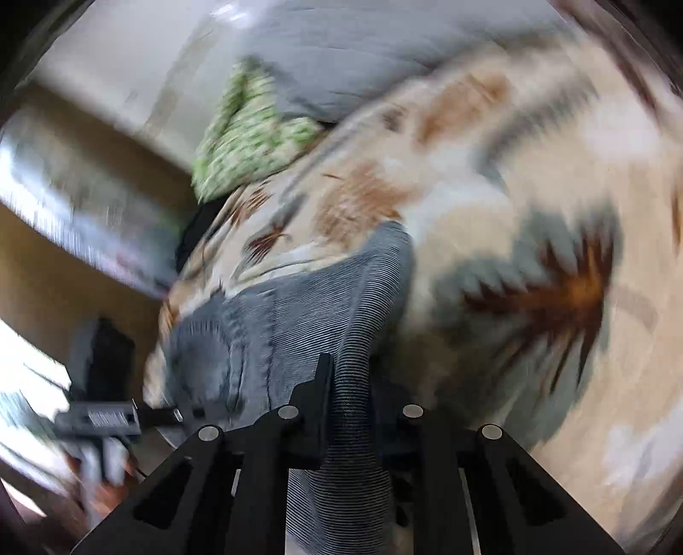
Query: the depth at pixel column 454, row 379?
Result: 4.9 inches.
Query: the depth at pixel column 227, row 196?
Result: 25.6 inches.
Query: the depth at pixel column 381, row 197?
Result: 9.7 inches.
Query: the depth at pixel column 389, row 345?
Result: 5.9 inches.
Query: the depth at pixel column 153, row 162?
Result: 31.8 inches.
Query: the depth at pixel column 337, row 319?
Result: 5.8 inches.
